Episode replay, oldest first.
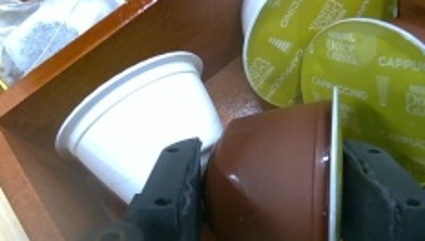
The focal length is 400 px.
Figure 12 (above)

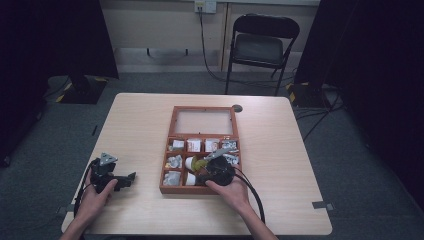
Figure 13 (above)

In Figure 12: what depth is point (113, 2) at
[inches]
Approximately 5.2 inches.

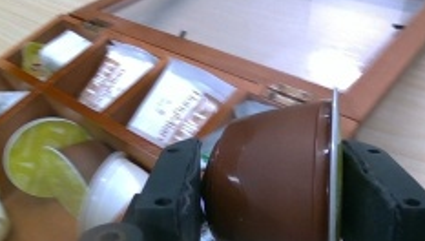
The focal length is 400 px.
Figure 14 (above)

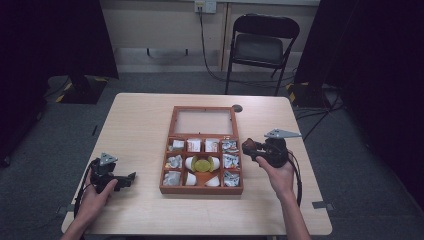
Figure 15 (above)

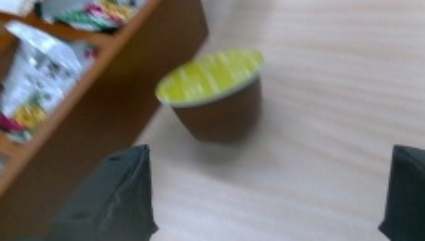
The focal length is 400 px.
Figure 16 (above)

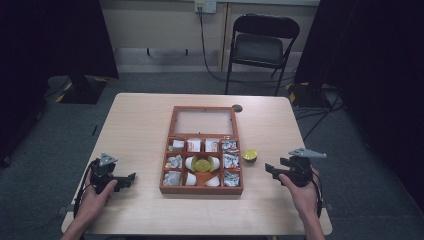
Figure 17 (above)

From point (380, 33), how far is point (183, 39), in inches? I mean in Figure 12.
Approximately 2.6 inches.

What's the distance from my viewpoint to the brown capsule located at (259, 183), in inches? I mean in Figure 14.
Approximately 3.5 inches.

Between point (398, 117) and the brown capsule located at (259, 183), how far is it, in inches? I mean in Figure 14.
Approximately 7.8 inches.

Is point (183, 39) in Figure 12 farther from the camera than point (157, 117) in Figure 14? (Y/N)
N.

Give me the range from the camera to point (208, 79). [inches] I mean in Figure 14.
Approximately 9.4 inches.

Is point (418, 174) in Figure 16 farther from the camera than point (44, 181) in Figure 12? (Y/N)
N.

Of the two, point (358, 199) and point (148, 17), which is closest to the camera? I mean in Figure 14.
Point (358, 199).

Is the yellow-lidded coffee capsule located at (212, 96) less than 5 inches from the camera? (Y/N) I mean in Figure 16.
N.

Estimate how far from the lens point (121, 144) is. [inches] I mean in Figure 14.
Approximately 9.0 inches.

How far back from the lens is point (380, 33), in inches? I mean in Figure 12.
Approximately 3.9 inches.

